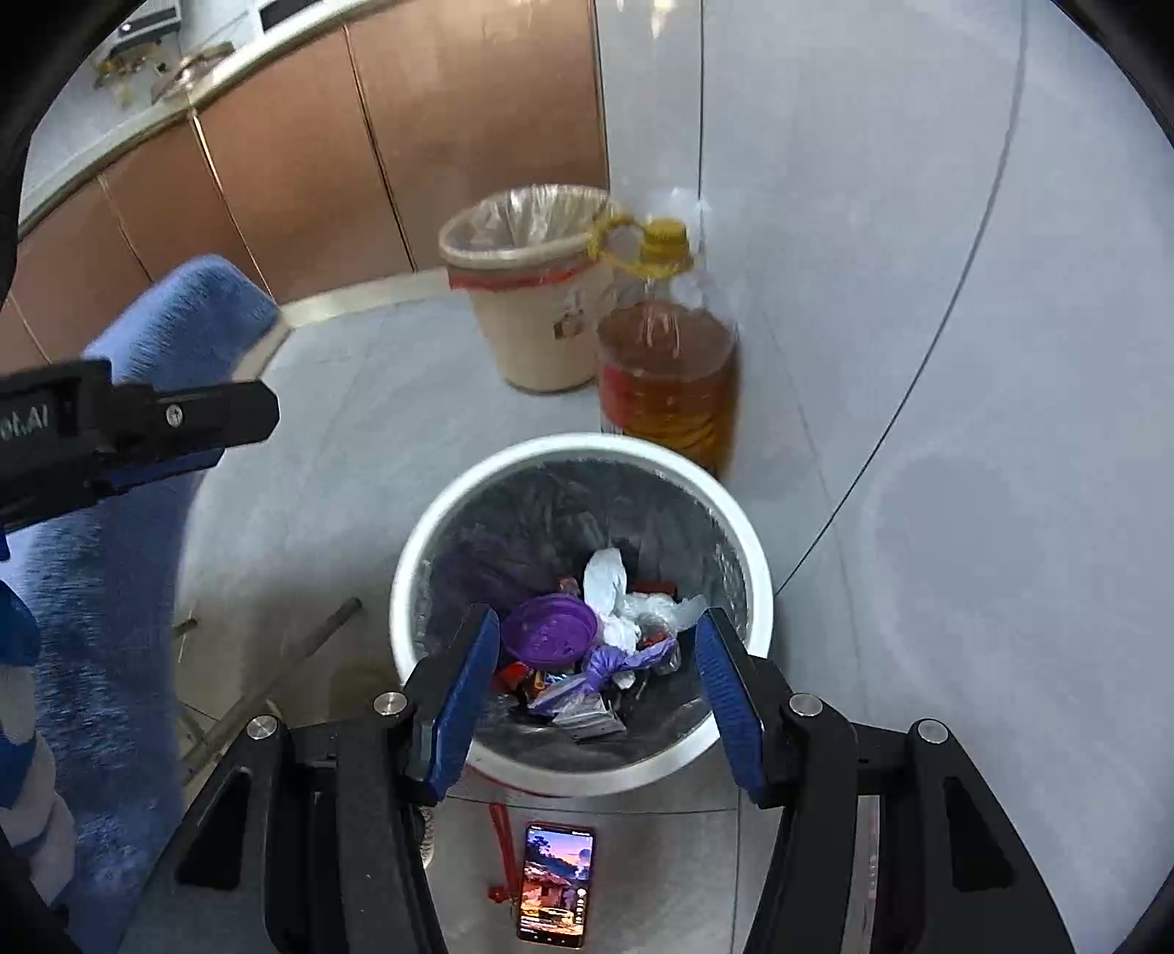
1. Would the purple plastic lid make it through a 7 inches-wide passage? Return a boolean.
True
